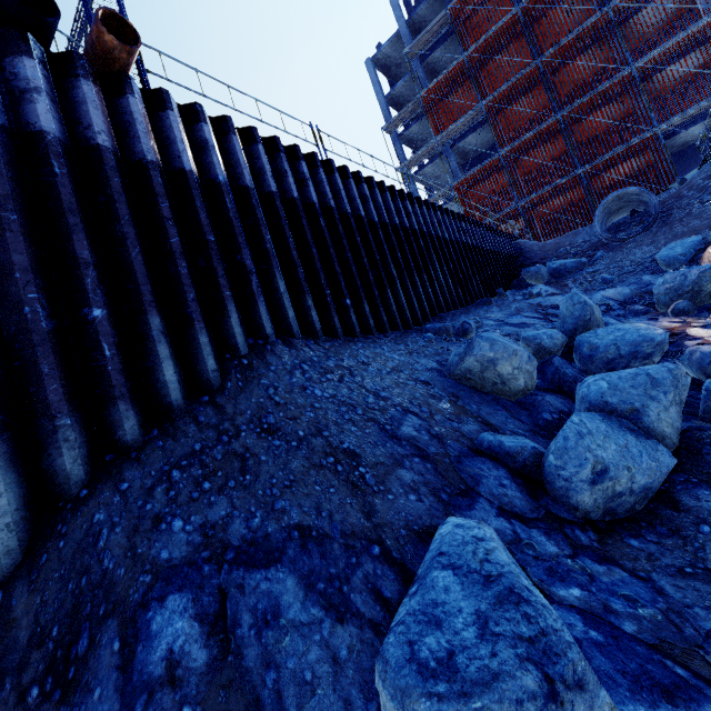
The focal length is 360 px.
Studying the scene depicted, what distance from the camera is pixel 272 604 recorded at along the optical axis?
2441 mm

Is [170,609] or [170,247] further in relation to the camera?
[170,247]

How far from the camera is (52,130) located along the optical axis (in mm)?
3773

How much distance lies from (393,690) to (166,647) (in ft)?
5.03

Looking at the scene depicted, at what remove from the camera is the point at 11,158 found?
11.5ft

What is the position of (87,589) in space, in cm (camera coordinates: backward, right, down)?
(-259, -196, 171)

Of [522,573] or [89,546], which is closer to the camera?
[522,573]

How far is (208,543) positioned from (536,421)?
158 inches

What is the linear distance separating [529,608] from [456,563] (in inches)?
16.9

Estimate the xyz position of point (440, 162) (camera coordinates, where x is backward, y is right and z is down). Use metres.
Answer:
(-31.97, 7.64, -17.33)

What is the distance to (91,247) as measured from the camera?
3.78 meters

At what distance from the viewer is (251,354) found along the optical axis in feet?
15.6

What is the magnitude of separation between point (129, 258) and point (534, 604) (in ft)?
15.4

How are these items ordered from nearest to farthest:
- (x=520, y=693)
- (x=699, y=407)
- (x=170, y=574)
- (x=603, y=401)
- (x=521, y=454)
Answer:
1. (x=520, y=693)
2. (x=170, y=574)
3. (x=521, y=454)
4. (x=603, y=401)
5. (x=699, y=407)

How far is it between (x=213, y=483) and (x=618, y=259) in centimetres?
1536

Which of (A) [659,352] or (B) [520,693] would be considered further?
(A) [659,352]

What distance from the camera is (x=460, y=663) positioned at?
1.54 meters

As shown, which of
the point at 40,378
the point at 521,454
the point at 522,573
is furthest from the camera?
the point at 521,454

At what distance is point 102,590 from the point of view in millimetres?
2561

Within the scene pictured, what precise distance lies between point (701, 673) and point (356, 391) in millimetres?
3480

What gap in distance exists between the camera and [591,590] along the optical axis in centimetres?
256

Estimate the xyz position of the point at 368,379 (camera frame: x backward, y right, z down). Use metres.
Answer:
(-4.88, 0.18, 0.33)

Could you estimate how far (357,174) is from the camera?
27.6 feet
